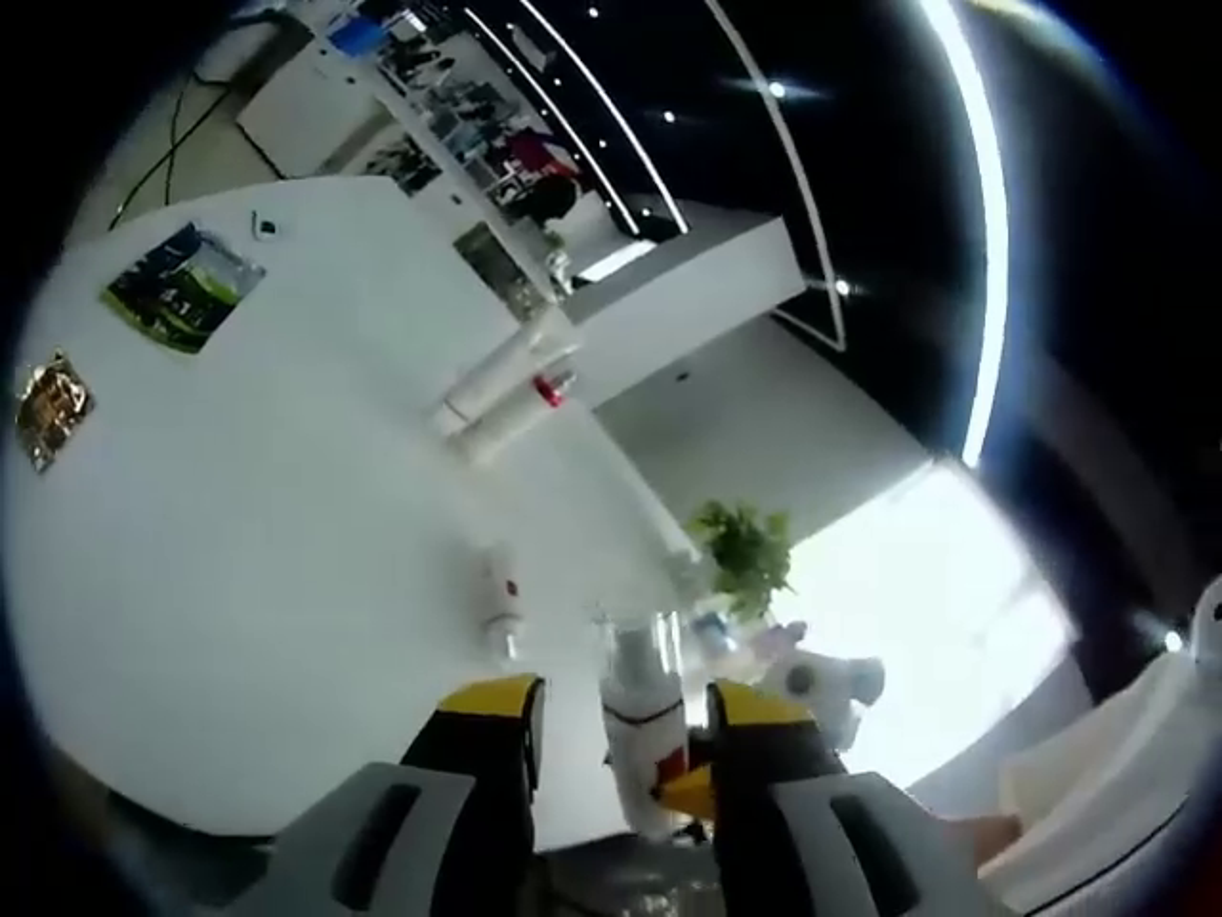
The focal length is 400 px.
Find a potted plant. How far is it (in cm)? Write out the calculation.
Pixel: (749, 549)
Edges: (739, 503), (739, 619)
Apparent span = 619 − 503 = 116 px
Physical span ≈ 35.0 cm
Depth = focal length × physical span ÷ apparent span = 400 × 35.0 ÷ 116 = 120.7 cm
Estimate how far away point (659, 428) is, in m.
3.420
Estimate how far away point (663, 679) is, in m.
0.142
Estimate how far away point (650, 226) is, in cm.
473.6
